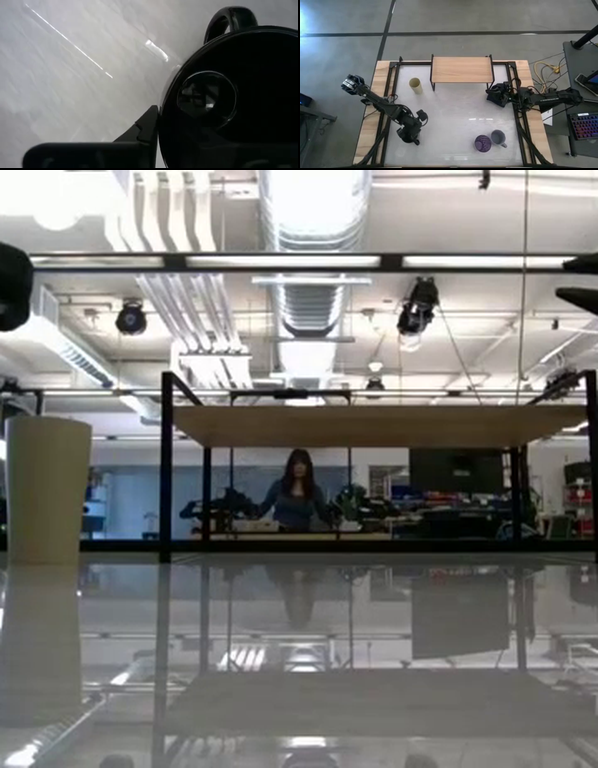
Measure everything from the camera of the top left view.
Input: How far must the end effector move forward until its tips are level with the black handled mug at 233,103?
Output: 3.5 cm
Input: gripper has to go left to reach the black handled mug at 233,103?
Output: no
